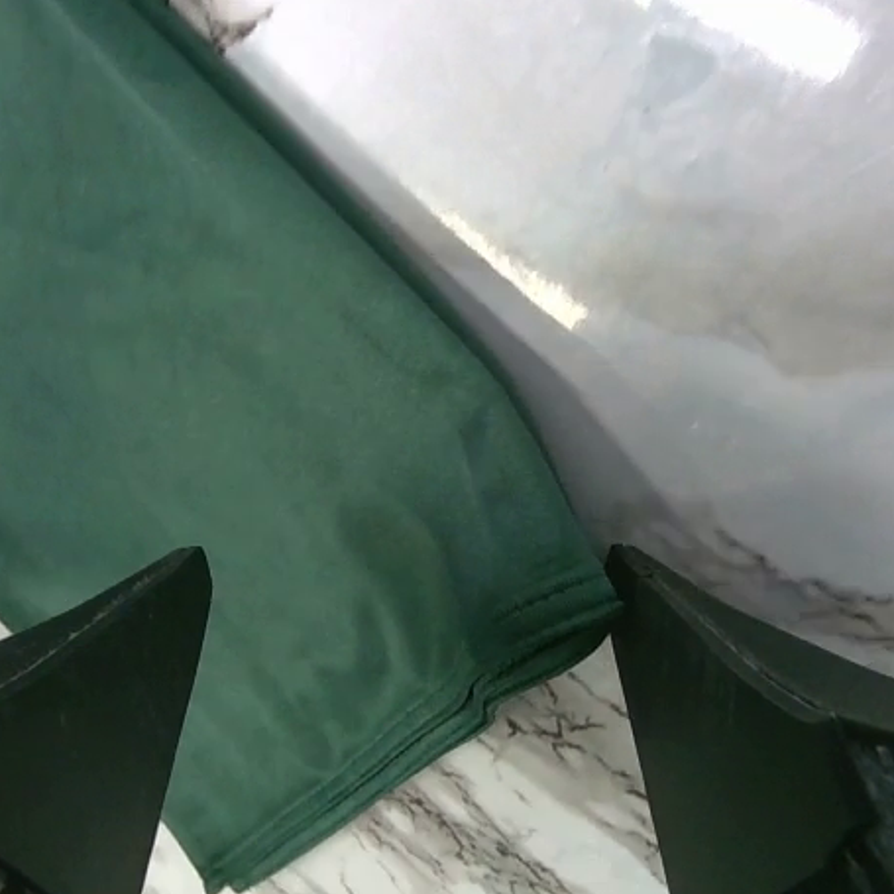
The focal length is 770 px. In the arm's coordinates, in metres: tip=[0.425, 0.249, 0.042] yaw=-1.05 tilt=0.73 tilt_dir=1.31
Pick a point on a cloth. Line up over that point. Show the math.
Cloth: at (140, 350)
Where the gripper would land: (459, 524)
Gap right in the picture: about -0.099 m
Gap up in the picture: about 0.026 m
Picture right, in the arm's axes = (cos(yaw), sin(yaw)) = (cos(-1.05), sin(-1.05)) = (0.498, -0.867)
Picture up, in the arm's axes = (-sin(yaw), cos(yaw)) = (0.867, 0.498)
Move = gap right * picture right + gap up * picture up = -0.099 * (0.498, -0.867) + 0.026 * (0.867, 0.498) = (-0.027, 0.099) m
Goal = tip + move = (0.425, 0.249) + (-0.027, 0.099) = (0.398, 0.348) m
Distance to move = sqrt((-0.027)^2 + 0.099^2) = 0.103 m
Lined up already (within 0.02 m)? 0.103 >= 0.02, so no
